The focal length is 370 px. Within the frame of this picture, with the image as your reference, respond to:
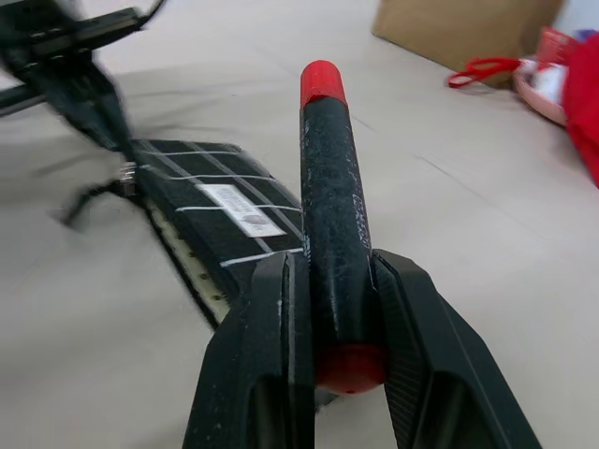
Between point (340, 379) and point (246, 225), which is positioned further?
point (246, 225)

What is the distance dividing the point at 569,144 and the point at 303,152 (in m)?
0.41

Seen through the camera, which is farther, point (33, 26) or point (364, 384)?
point (33, 26)

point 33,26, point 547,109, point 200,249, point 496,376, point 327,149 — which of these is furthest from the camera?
point 547,109

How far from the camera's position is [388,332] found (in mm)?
71

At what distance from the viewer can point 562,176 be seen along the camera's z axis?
35.4cm

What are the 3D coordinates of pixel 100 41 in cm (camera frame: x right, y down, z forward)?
(-12.6, -11.8, 23.8)

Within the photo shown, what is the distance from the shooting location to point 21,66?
22.3 centimetres

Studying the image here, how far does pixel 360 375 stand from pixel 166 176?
0.516ft

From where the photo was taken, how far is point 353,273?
0.08 metres

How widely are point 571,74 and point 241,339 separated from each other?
504mm

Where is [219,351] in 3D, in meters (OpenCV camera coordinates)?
(-0.013, 0.022, 0.062)

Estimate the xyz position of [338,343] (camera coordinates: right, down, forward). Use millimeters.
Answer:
(8, 23, 71)

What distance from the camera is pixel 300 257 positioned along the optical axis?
0.09 meters

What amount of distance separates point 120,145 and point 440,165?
0.27 meters

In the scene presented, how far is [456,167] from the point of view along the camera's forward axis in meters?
0.34

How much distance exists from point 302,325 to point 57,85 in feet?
0.82

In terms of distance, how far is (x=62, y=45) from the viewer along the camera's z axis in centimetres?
22.9

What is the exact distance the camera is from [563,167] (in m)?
0.36

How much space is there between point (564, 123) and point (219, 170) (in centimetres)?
41.0

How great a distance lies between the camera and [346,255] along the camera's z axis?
8.4 cm

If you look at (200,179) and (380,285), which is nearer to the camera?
(380,285)

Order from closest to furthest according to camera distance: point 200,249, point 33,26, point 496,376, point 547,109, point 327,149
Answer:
point 496,376
point 327,149
point 200,249
point 33,26
point 547,109
